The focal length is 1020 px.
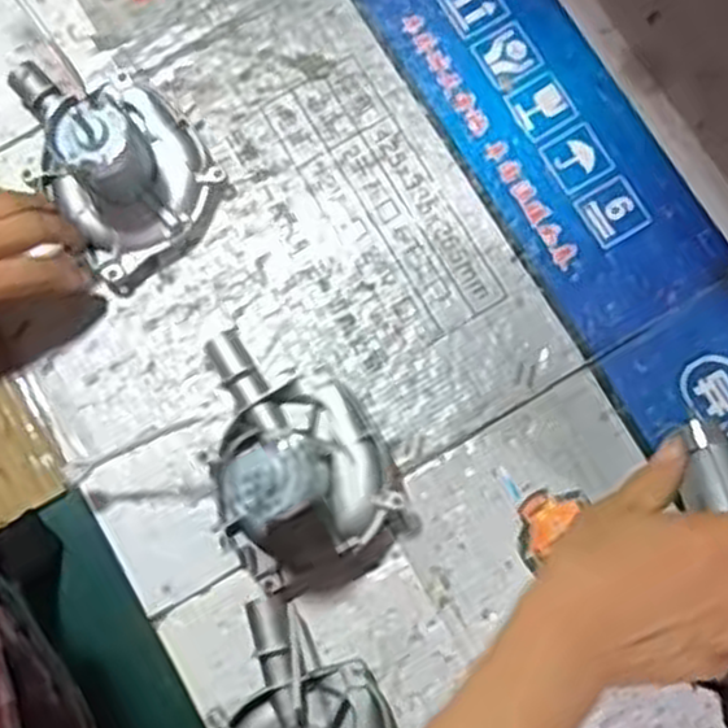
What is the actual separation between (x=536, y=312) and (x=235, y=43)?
11.17 inches

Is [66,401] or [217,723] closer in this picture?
[217,723]

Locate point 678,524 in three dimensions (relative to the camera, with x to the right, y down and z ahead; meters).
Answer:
(0.151, 0.077, 0.491)

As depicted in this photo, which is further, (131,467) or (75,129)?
(131,467)

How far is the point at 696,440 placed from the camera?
0.61 meters

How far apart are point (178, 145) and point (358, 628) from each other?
0.34m

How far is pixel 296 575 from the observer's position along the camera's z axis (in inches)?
24.77

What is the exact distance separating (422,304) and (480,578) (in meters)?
0.18

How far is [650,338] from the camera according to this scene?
2.181 ft

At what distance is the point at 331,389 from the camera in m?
0.62

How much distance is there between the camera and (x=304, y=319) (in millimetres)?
677

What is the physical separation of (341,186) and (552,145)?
145 mm

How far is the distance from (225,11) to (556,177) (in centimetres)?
26.3

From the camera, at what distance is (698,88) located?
68.2cm

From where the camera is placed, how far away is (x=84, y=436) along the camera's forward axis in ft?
2.19

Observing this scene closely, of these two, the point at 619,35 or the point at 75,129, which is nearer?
the point at 75,129

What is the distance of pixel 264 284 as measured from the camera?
2.234 feet

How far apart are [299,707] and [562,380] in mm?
261

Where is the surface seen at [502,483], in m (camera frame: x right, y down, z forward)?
(0.089, 0.076, 0.654)

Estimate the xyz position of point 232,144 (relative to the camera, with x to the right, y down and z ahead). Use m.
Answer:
(-0.090, -0.150, 0.698)

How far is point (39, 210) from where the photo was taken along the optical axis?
62.6 centimetres
